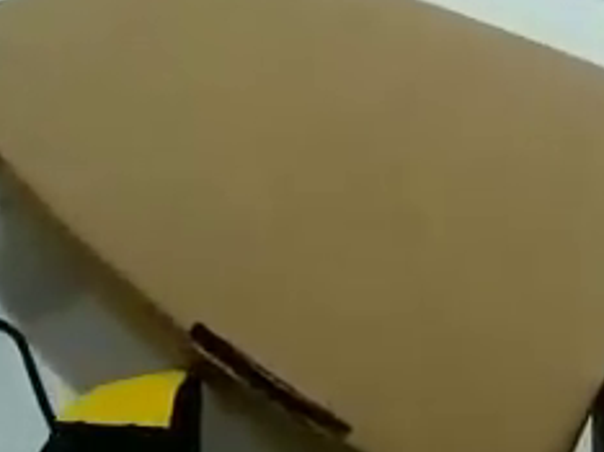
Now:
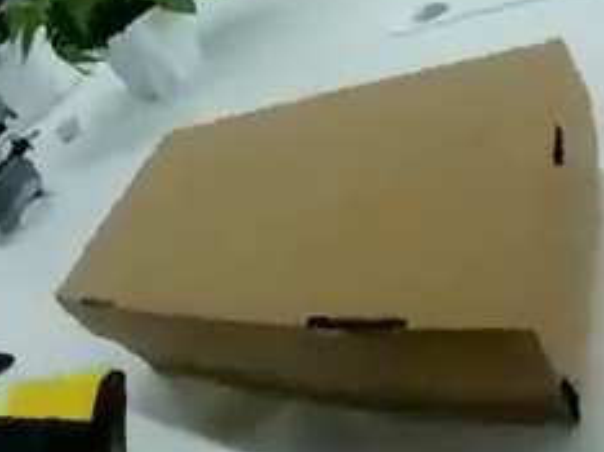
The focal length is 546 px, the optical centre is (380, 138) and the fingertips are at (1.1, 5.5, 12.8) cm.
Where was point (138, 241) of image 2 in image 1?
[42, 32]
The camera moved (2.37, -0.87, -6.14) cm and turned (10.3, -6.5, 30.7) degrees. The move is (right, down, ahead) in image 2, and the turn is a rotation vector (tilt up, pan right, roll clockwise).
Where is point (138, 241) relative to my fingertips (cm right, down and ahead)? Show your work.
Same point in image 1: (42, 32)
Lens distortion: too large to triangulate
Depth by eye ≈ 28.5 cm
Right of the camera ≈ -13.9 cm
Down from the camera ≈ 5.9 cm
Offset = (right, down, depth) - fingertips = (-13.9, 5.9, 28.5) - (1.1, 5.5, 12.8) = (-15.0, 0.4, 15.7) cm
Between the fingers? no
